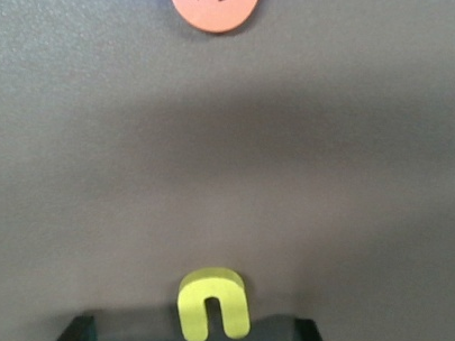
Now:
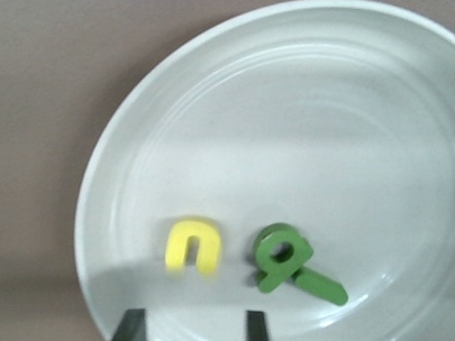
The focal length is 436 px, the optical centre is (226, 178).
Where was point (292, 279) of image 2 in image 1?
out of view
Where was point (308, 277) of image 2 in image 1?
out of view
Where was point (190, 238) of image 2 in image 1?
moved
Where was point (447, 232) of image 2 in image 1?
out of view
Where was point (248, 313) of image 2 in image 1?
on the gripper
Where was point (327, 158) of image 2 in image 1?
out of view
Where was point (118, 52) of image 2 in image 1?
out of view
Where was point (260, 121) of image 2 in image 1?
out of view
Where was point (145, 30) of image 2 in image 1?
out of view
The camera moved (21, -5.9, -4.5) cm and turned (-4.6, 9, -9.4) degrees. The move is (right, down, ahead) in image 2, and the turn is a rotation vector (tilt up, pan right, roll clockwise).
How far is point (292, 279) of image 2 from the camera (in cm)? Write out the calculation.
Match in image 1: out of view, so can't triangulate
Estimated depth ≈ 21.5 cm
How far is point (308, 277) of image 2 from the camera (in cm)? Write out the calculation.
Match in image 1: out of view, so can't triangulate
Estimated depth ≈ 20.9 cm
